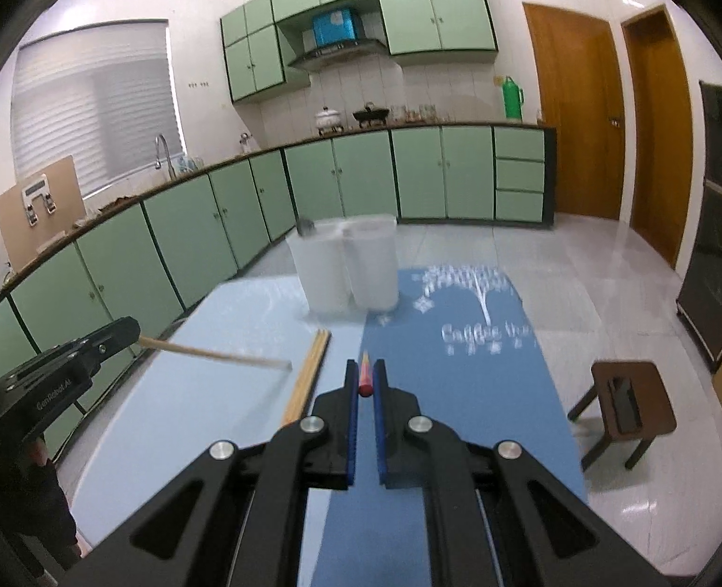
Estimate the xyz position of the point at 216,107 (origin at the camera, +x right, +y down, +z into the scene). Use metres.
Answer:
(-1.337, -1.725, 2.008)

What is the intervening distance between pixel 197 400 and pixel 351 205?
216.9cm

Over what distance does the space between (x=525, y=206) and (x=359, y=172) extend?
1287 millimetres

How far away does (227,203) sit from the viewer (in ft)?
5.600

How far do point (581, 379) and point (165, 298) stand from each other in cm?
199.3

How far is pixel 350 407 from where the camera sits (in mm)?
89

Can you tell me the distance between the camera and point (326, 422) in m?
0.078

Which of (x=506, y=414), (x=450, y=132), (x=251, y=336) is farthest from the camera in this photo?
(x=450, y=132)

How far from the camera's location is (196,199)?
1.461 m

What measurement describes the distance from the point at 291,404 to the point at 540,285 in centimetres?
140.9

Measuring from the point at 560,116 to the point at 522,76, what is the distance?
476 millimetres

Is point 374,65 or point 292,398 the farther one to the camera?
point 374,65

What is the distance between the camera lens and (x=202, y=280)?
5.235 feet

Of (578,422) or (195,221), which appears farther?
(195,221)

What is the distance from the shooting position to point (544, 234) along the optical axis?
1768 millimetres

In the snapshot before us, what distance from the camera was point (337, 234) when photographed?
15.05 inches

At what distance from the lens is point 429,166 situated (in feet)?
6.275

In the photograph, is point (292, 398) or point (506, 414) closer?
point (506, 414)

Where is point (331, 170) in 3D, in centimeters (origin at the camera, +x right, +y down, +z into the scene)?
(-24.1, -99.6, 217.8)

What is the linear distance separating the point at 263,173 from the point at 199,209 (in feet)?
2.374

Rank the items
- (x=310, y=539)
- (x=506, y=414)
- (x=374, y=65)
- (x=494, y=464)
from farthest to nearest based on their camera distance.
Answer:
(x=374, y=65) → (x=506, y=414) → (x=310, y=539) → (x=494, y=464)

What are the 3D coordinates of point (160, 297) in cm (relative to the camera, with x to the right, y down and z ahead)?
(-111.5, 1.6, 132.5)

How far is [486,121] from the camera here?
1.580 m
